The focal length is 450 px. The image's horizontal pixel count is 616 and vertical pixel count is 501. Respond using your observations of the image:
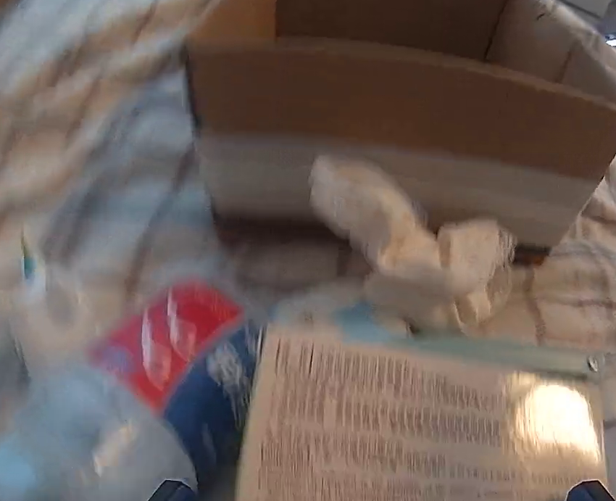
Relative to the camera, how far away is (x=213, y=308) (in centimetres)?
14.0

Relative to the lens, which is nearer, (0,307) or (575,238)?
(0,307)

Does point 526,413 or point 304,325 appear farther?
point 304,325

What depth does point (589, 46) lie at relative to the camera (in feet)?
0.635

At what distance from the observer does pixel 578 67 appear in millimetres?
204

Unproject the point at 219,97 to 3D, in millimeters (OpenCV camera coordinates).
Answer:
(-34, -59, 162)

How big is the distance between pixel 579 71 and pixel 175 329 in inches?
9.37

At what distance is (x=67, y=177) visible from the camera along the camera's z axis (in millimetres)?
241

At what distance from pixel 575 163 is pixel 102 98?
0.297 metres

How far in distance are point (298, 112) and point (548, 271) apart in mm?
156

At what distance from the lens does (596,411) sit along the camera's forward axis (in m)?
0.102

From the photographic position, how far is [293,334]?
0.111 metres

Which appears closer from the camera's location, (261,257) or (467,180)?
(467,180)

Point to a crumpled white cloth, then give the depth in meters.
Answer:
[419, 248], 0.159 meters

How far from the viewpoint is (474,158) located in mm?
167

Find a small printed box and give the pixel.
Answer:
(411,480)

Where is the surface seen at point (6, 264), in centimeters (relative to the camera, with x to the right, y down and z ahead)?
(-16.5, -0.4, 20.5)

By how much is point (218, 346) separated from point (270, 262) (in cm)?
9.2

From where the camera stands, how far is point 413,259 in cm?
15.4
